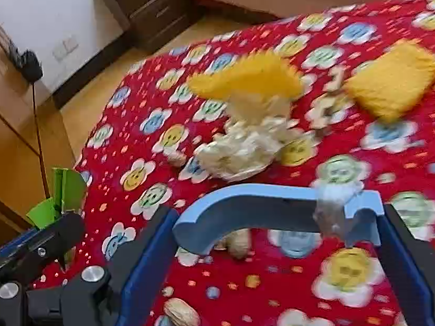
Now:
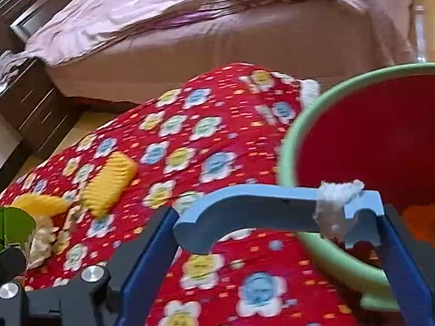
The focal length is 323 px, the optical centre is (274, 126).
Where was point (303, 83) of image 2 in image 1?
out of view
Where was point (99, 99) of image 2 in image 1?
[232, 5]
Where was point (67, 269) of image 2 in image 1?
hidden
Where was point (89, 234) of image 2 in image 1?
[368, 144]
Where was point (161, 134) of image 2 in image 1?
out of view
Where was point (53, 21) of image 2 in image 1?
out of view
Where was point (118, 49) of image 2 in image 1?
out of view
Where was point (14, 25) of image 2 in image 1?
out of view
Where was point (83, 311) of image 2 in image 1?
on the gripper
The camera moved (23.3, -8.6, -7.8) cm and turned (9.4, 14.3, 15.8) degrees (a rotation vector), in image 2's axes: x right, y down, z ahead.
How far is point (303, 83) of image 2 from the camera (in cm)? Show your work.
In image 1: out of view, so can't triangulate
Depth ≈ 56.7 cm
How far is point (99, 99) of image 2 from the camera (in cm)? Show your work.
In image 1: (232, 5)
Lens distortion: too large to triangulate
Depth ≈ 157.6 cm
